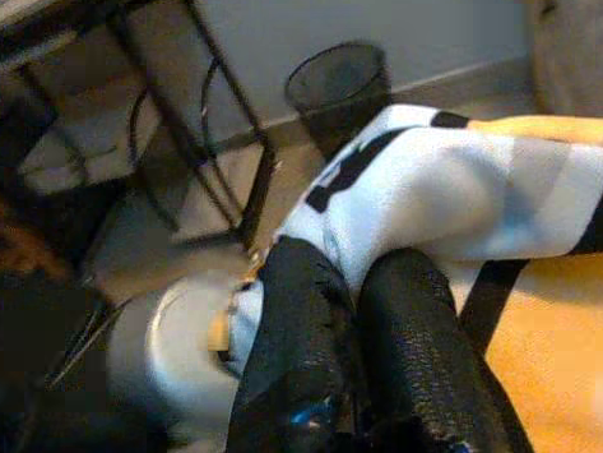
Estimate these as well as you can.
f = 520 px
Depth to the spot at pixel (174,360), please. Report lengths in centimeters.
27.4 cm
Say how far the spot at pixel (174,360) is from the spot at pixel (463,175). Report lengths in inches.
8.9 in
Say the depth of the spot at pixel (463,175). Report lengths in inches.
3.4 in
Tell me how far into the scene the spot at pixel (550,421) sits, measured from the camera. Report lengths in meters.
0.087 m
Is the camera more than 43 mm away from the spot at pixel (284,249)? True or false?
true
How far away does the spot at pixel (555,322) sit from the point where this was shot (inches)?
3.7 in
